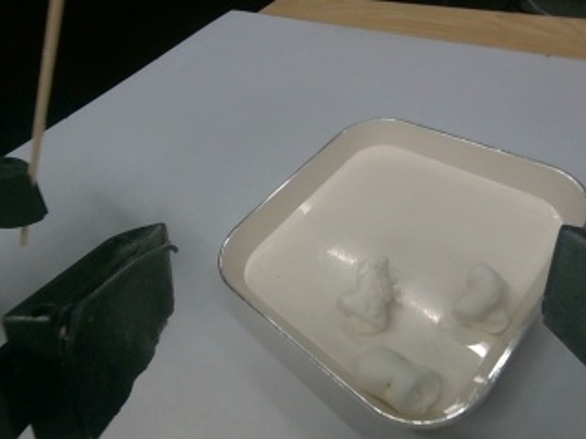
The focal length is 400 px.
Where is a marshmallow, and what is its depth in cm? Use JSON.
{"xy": [396, 379], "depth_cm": 15.6}
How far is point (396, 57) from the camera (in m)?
0.34
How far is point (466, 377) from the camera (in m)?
0.16
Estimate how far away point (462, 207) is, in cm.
22.0
